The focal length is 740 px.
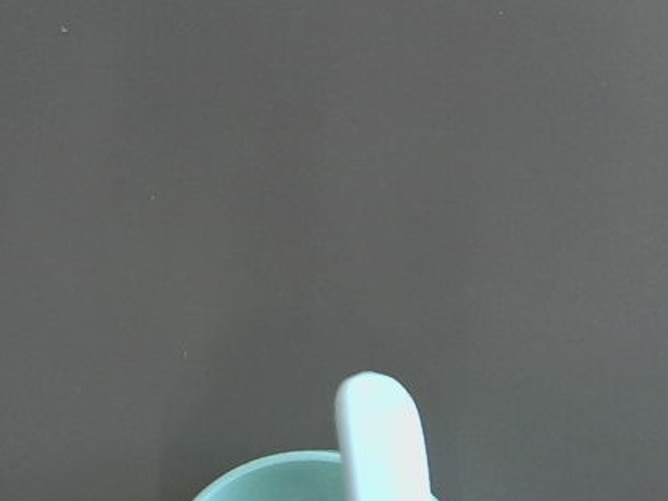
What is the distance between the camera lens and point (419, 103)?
1.069 ft

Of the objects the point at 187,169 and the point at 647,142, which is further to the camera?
the point at 187,169

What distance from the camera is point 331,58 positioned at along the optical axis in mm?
334

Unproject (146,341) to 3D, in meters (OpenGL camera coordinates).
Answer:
(-0.088, -0.043, -0.350)

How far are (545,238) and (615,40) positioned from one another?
8.7 cm

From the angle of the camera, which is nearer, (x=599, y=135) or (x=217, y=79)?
(x=599, y=135)

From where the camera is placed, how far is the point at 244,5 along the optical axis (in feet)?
1.13

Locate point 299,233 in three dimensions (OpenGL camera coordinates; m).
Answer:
(-0.016, 0.008, -0.336)

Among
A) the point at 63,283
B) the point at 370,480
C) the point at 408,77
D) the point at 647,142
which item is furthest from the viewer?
the point at 63,283

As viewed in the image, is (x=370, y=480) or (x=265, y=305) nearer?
(x=370, y=480)

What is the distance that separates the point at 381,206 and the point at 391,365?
0.230 ft

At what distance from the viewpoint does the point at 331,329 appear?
331 mm

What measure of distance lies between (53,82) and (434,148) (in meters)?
0.19

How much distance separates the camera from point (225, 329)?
0.34 m

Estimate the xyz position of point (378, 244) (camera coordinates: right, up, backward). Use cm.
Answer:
(1.9, 0.2, -32.8)

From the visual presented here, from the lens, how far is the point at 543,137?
315mm

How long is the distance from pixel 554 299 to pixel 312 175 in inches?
4.65

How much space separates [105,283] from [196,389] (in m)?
0.07

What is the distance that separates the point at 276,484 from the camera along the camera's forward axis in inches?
11.72

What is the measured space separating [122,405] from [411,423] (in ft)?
0.79

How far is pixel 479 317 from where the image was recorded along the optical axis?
1.043 feet

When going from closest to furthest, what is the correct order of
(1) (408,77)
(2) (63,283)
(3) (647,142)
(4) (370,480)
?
(4) (370,480), (3) (647,142), (1) (408,77), (2) (63,283)

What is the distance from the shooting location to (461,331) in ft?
1.05
